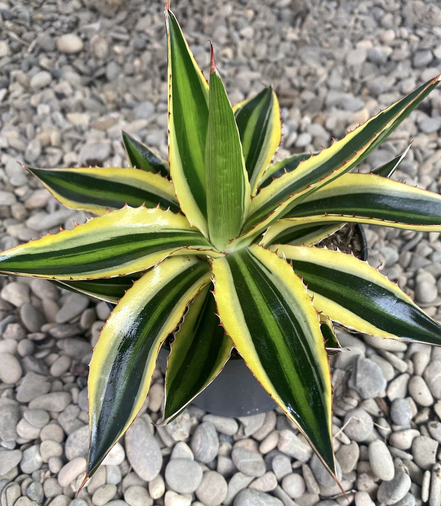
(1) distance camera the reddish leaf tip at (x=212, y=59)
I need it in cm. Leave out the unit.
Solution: 40.7
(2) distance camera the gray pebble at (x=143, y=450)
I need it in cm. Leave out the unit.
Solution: 59.7
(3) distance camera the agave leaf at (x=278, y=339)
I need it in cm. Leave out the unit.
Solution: 43.8
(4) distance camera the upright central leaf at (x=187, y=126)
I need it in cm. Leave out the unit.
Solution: 49.5
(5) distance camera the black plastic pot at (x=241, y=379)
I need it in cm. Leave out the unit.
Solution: 55.1
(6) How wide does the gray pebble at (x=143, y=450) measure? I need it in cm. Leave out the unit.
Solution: 2.9
